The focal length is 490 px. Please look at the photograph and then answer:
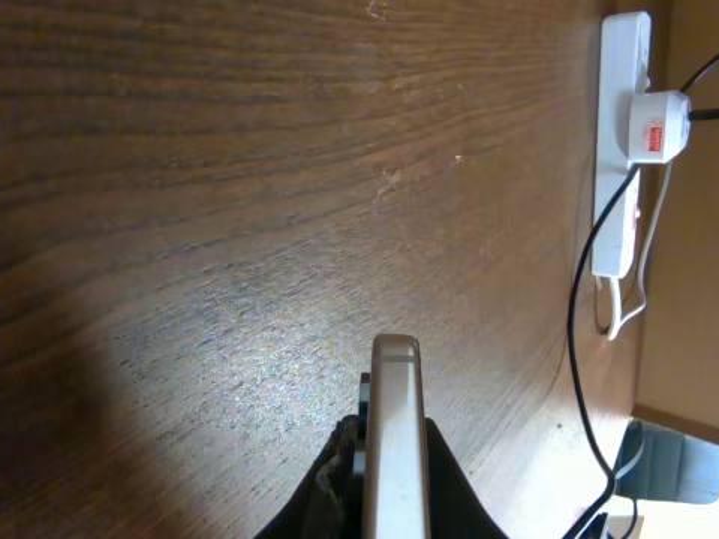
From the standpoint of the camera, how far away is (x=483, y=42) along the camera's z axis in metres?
0.201

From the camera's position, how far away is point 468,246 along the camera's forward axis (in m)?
0.212

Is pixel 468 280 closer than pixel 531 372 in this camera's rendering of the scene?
Yes

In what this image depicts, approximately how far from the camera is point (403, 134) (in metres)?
0.164

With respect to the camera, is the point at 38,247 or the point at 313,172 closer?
the point at 38,247

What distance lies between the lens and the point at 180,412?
0.111 metres

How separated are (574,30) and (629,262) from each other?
0.704ft

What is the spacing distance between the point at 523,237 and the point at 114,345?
21.9cm

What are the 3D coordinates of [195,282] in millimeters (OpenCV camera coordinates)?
(-36, 3, 110)

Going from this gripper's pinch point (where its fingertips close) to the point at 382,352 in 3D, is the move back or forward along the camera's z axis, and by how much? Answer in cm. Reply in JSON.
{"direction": "back", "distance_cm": 2.0}

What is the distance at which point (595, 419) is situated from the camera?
0.519 m

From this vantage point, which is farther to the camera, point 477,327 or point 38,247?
point 477,327

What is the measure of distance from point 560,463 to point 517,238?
0.252 meters

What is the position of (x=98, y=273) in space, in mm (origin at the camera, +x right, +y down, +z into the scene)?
(-48, 1, 94)

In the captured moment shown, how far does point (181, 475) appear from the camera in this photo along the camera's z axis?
113 mm

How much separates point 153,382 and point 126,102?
0.056m

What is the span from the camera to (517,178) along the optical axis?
0.811ft

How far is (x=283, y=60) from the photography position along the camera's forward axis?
121 mm

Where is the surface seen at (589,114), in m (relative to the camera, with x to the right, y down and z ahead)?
(0.168, -0.113, 0.342)

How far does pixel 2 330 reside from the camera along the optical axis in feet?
0.273

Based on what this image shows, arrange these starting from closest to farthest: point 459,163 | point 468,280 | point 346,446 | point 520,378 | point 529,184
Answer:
point 346,446 → point 459,163 → point 468,280 → point 529,184 → point 520,378

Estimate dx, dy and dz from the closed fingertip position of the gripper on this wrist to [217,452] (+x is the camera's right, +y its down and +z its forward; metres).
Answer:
(-0.040, 0.010, 0.025)

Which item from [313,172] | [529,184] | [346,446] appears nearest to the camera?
[346,446]

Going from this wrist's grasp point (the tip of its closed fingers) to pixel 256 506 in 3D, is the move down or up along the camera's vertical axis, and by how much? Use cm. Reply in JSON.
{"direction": "down", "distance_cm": 3.0}

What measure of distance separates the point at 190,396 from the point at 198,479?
0.070ft

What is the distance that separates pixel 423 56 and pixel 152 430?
0.463ft

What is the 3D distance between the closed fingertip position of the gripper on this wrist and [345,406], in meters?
0.063
